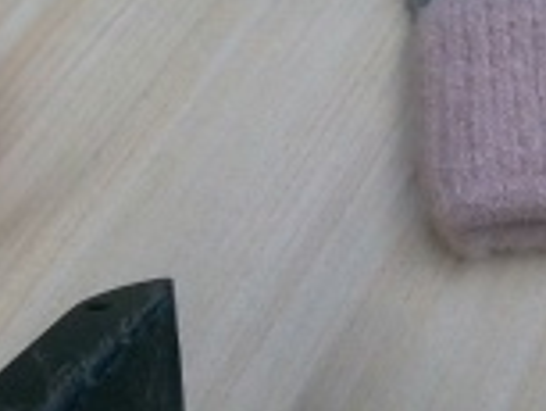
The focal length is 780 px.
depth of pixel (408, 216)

14.0 centimeters

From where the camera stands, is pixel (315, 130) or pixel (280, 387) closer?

Pixel (280, 387)

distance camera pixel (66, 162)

15.4 centimeters

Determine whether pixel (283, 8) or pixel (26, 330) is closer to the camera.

Pixel (26, 330)

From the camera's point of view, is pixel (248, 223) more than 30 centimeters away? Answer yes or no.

No

